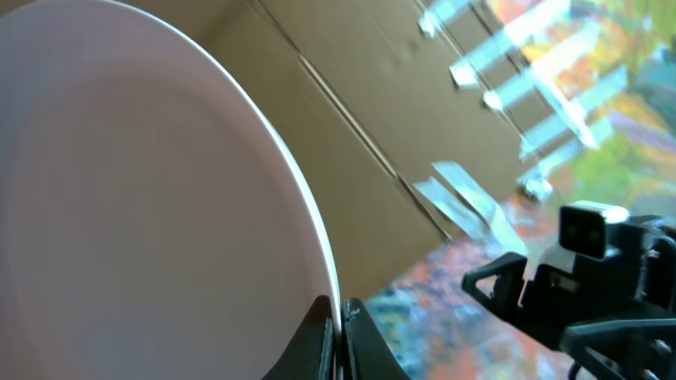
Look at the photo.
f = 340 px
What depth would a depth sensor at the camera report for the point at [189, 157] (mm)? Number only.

108

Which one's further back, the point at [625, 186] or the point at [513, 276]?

point at [625, 186]

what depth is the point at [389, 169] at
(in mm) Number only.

858

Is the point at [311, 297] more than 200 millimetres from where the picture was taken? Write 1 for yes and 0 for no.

0

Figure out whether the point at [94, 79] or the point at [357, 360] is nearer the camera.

point at [357, 360]

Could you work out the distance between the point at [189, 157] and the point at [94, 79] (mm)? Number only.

51

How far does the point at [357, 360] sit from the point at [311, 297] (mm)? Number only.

43

